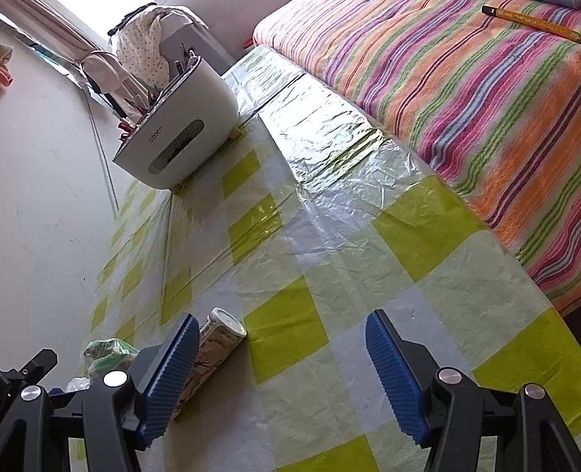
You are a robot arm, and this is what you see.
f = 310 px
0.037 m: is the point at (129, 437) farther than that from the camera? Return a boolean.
True
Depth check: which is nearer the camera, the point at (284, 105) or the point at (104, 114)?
The point at (284, 105).
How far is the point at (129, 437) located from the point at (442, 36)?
0.378 m.
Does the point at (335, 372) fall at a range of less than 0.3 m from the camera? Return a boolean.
True
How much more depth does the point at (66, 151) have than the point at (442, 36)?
0.688 m.
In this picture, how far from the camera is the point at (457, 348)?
0.121 m.
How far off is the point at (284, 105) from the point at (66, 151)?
1.009 m.
